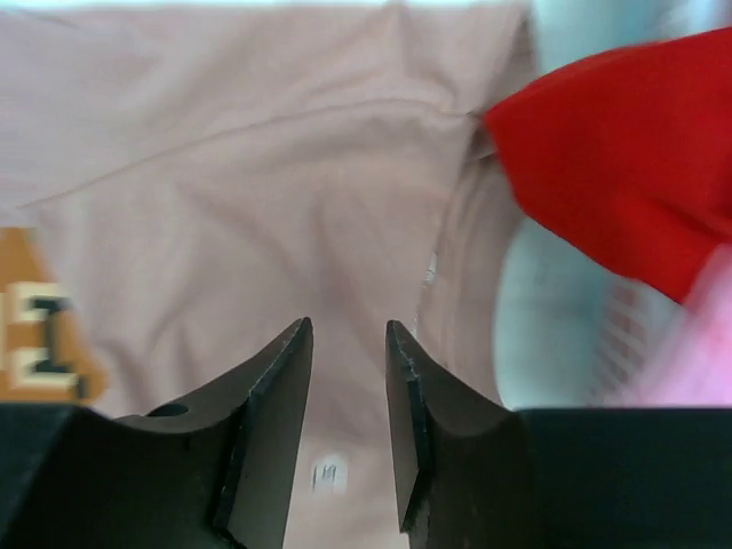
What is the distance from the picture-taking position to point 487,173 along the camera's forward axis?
23.6 centimetres

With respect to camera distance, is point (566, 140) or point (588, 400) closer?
point (566, 140)

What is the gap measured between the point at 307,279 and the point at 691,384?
16.9cm

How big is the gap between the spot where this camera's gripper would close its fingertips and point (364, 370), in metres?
0.101

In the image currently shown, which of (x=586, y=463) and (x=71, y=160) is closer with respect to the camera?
(x=586, y=463)

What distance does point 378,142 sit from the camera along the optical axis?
0.231 m

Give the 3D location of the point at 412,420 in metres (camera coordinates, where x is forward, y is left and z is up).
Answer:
(0.083, -0.008, -0.026)

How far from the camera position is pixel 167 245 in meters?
0.231

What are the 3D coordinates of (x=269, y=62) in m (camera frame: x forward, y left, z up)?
(0.224, 0.049, 0.110)

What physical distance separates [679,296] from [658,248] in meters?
0.016

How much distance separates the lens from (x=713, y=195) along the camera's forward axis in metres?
0.124

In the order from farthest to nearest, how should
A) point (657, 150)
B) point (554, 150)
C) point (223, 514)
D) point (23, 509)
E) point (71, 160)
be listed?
1. point (71, 160)
2. point (554, 150)
3. point (657, 150)
4. point (223, 514)
5. point (23, 509)

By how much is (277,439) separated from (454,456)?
53 mm

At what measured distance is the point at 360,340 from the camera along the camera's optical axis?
24.3cm

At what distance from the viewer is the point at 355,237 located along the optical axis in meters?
0.237

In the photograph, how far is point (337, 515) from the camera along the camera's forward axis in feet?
0.836

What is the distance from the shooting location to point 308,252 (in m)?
0.236

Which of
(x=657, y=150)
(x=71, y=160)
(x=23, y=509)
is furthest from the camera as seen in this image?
(x=71, y=160)

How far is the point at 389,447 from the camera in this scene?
25.2 centimetres

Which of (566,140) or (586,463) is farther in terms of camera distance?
(566,140)

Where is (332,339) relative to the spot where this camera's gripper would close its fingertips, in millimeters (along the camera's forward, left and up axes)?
(93, 12, -15)

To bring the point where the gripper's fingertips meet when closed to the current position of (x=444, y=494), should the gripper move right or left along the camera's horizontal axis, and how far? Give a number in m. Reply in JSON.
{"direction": "right", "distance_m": 0.017}

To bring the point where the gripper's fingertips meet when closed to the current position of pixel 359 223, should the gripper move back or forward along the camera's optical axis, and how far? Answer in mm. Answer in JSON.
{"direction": "forward", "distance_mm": 86}

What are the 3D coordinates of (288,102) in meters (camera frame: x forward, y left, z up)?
(0.226, 0.039, 0.091)

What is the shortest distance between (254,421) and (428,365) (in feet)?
0.148

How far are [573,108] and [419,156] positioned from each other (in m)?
0.104
